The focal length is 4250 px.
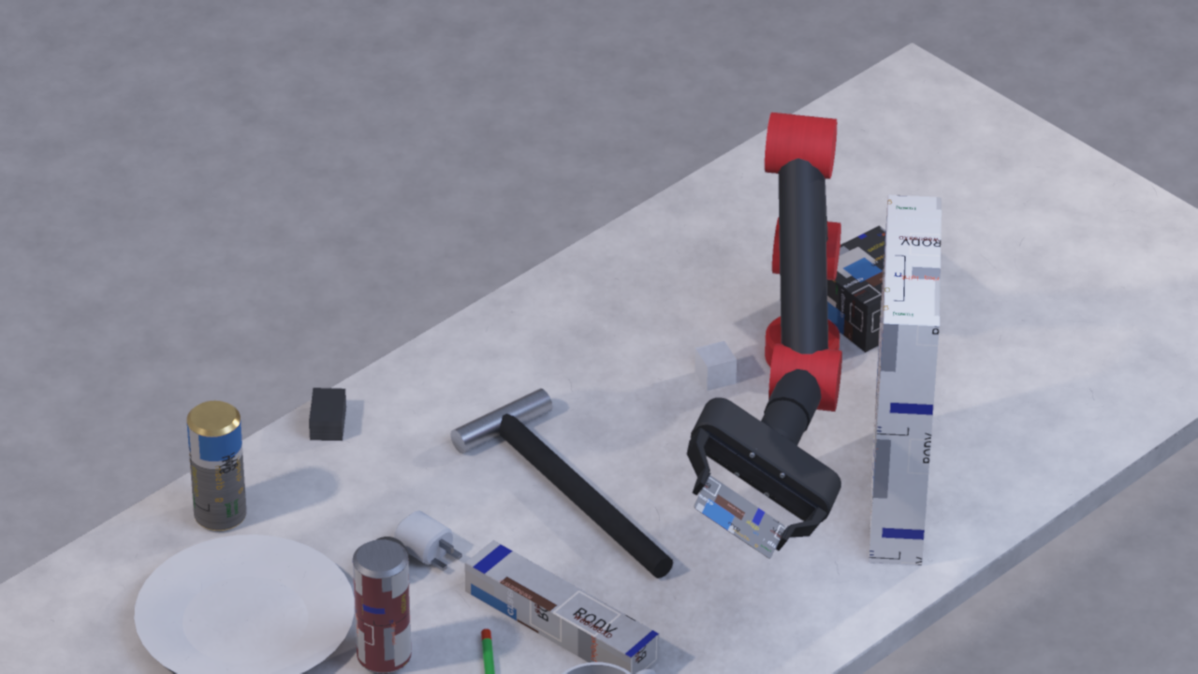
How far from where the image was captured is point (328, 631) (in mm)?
4122

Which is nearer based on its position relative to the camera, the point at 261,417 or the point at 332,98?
the point at 261,417

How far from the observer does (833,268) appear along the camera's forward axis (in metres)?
4.338

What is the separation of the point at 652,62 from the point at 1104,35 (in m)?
0.686

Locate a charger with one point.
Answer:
(426, 539)

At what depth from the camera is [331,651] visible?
4094 millimetres

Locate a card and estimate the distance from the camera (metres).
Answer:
[739, 517], 3.911 metres

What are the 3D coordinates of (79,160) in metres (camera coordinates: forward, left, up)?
(6.158, 0.754, 0.256)

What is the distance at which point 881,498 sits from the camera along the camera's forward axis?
13.655ft

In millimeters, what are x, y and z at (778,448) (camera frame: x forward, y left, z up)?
(3976, -168, -105)

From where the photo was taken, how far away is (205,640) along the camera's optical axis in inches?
162.37

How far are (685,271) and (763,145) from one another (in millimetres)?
242

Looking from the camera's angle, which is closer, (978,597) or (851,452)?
(851,452)

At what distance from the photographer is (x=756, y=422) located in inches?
156.95

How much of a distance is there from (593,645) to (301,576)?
31.0 centimetres

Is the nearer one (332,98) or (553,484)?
(553,484)

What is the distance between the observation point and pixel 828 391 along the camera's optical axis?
407.3cm

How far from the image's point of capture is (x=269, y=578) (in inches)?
165.04

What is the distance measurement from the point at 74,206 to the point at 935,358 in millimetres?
2307
